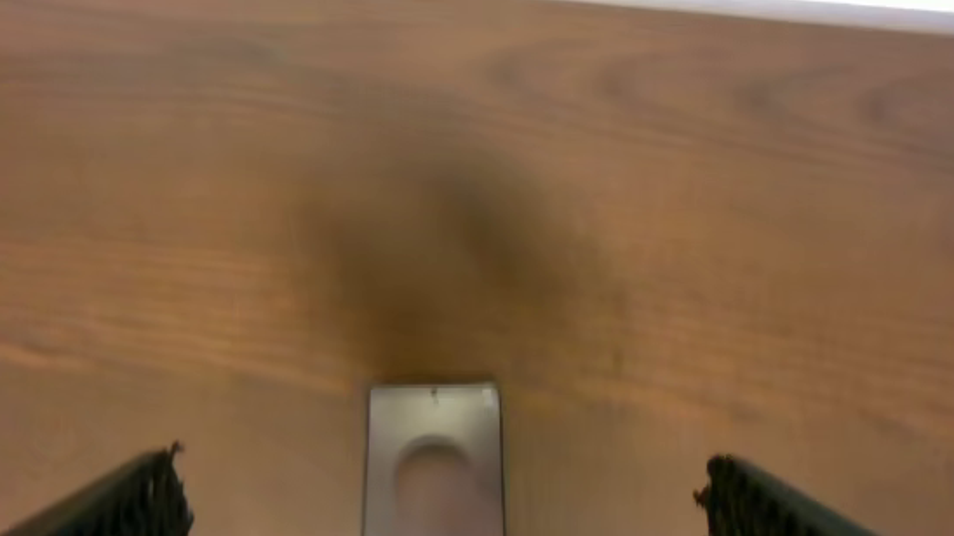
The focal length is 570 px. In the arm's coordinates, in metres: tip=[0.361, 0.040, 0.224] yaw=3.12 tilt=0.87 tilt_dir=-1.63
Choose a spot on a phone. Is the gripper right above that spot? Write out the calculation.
Phone: at (432, 493)
Going straight down, the gripper lands at: (436, 517)
Error right in the picture ≈ -0.002 m
Error up in the picture ≈ 0.013 m
Picture right, in the arm's axes = (cos(yaw), sin(yaw)) = (cos(3.12), sin(3.12)) = (-1.000, 0.022)
Picture up, in the arm's axes = (-sin(yaw), cos(yaw)) = (-0.022, -1.000)
Move = error right × picture right + error up × picture up = -0.002 × (-1.000, 0.022) + 0.013 × (-0.022, -1.000) = (0.002, -0.013) m
New position = tip + move = (0.361, 0.040) + (0.002, -0.013) = (0.363, 0.027) m
Distance to move = √(0.002² + (-0.013)²) = 0.013 m
Lined up (within 0.02 m)? 0.013 < 0.02, so yes
